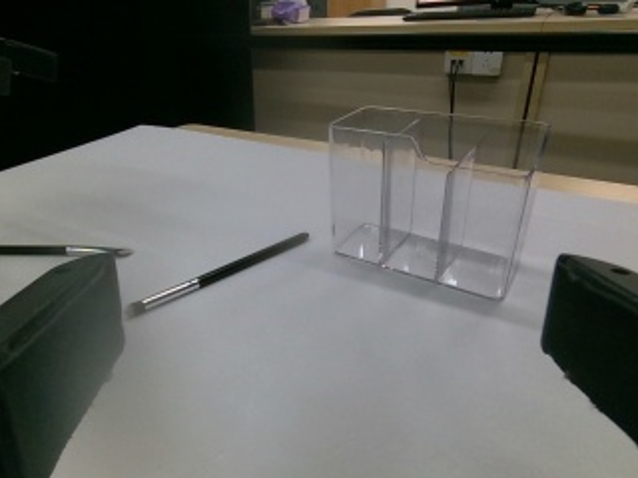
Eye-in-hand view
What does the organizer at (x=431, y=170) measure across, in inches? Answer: 5.0 in
